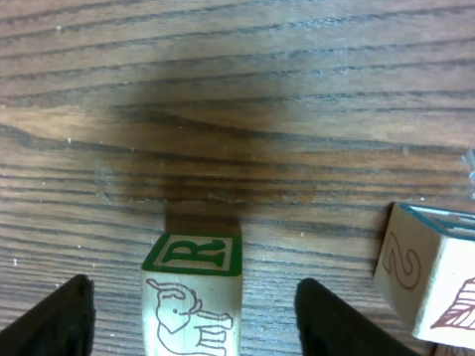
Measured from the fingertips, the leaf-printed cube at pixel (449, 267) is 65 mm away.
